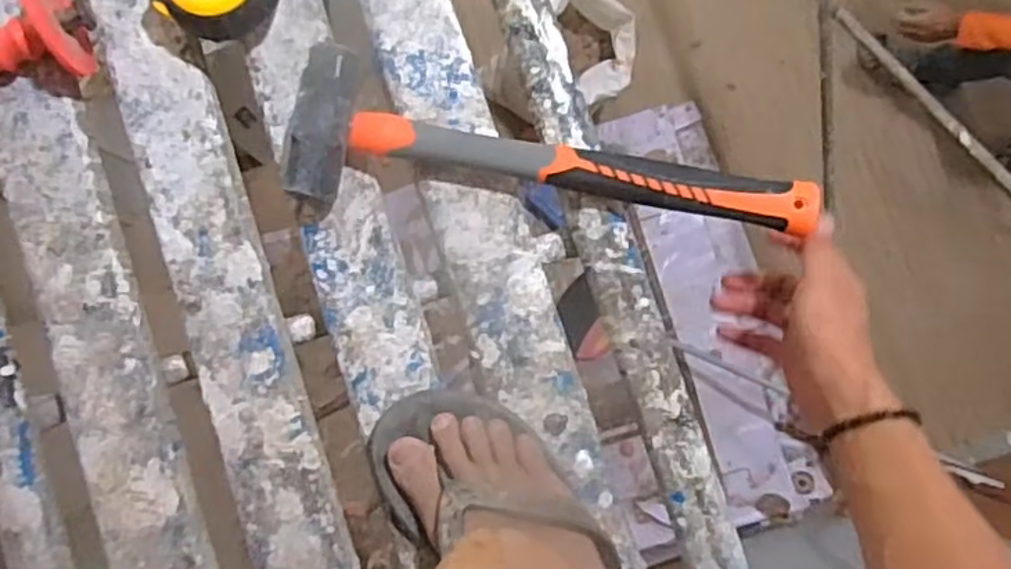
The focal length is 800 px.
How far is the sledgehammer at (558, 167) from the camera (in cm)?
55.9
